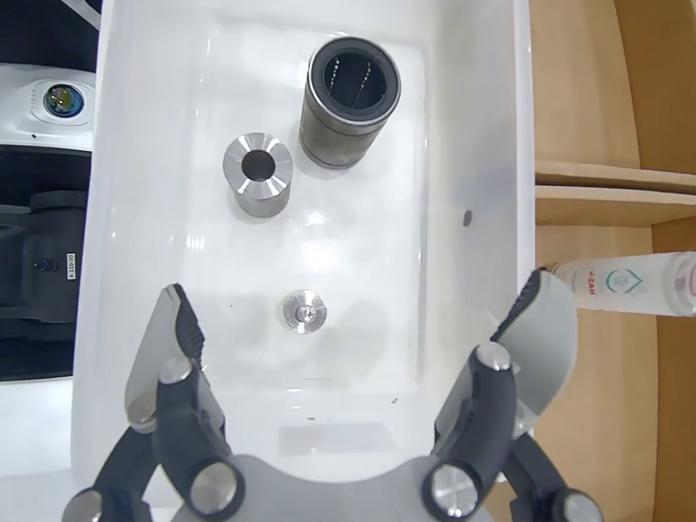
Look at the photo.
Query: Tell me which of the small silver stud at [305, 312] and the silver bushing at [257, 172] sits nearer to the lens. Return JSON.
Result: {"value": "silver bushing"}
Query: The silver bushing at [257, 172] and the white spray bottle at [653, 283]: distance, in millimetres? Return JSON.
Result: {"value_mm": 247}
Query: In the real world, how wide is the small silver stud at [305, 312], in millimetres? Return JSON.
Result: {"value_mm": 29}
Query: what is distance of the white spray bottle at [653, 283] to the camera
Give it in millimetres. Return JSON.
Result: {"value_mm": 182}
